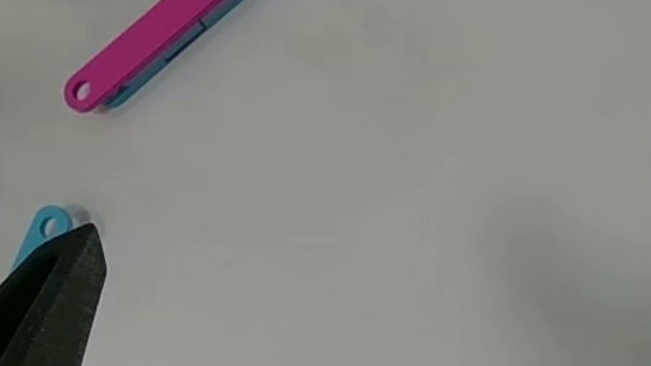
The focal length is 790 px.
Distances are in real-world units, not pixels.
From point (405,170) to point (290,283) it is 0.064 m.
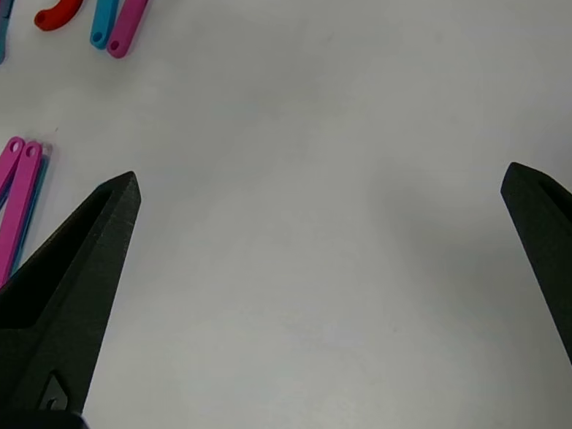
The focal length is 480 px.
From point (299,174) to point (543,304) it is 0.168 m.
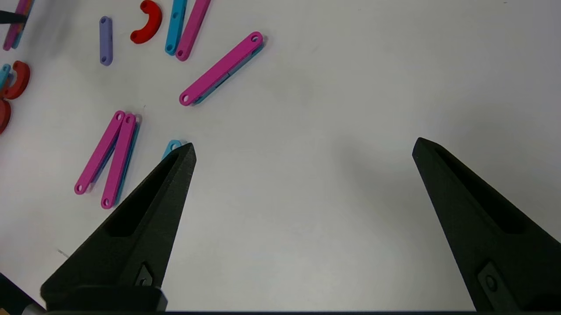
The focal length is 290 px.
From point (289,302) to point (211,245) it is 0.105 m.
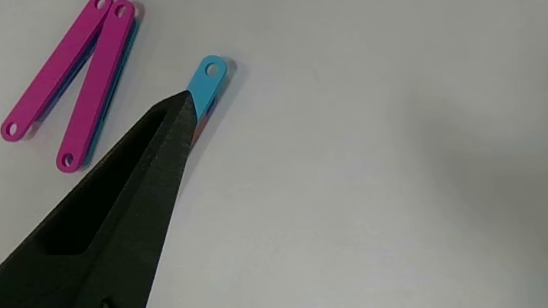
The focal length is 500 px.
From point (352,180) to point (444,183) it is 0.055 m.
